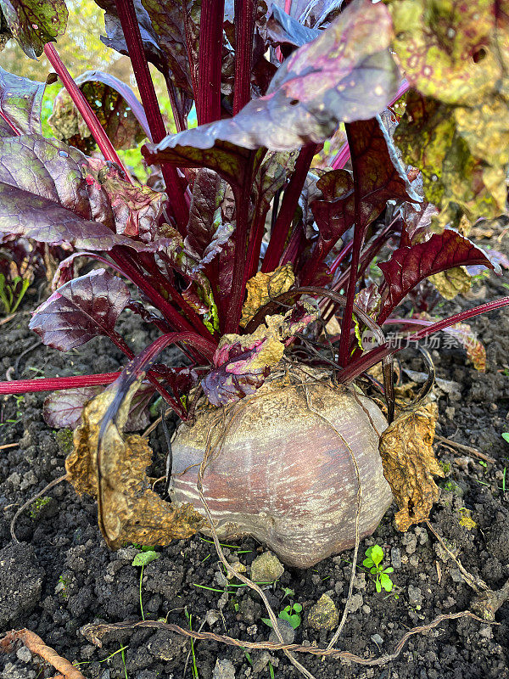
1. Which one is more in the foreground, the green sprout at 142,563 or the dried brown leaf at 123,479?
The dried brown leaf.
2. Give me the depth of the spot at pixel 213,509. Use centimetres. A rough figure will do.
33 centimetres.
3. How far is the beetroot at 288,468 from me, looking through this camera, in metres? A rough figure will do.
0.31 metres.
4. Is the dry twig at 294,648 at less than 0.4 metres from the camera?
Yep.
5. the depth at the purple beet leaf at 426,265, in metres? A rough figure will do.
0.31 metres.
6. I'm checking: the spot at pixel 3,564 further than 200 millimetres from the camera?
Yep.
